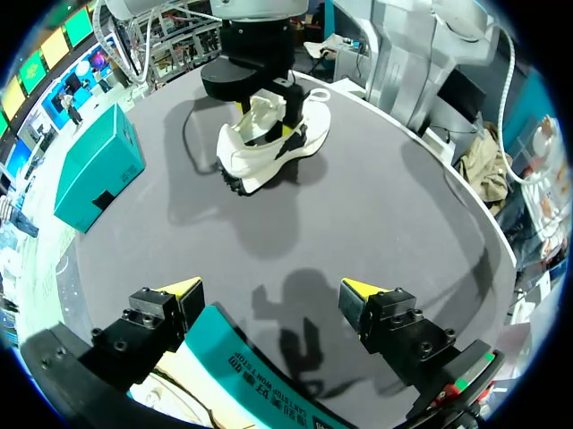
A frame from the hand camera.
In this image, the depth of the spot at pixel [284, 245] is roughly 0.305 m.
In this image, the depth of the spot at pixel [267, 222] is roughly 0.324 m.
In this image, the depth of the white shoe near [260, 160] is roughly 0.304 m.
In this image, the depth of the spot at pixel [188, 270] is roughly 0.293 m.
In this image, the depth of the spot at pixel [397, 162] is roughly 0.372 m.
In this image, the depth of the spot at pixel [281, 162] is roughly 0.356 m.
